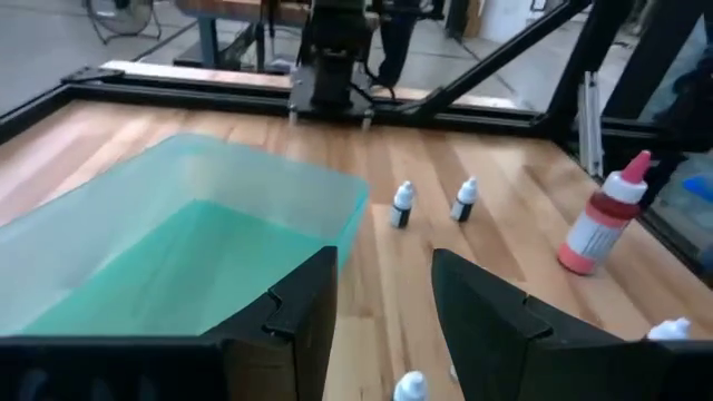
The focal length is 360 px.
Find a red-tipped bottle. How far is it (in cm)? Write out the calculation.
Location: (602, 228)
Edge pixels: (568, 270), (651, 154)
Span in pixels = √((651 − 568)² + (270 − 154)²) = 143 px
Actual span ≈ 12.1 cm
Distance from the camera = focal length × actual span / span in pixels = 360 × 12.1 / 143 = 30.5 cm
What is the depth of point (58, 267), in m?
0.251
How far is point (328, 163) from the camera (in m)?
0.451
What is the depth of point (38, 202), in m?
0.333
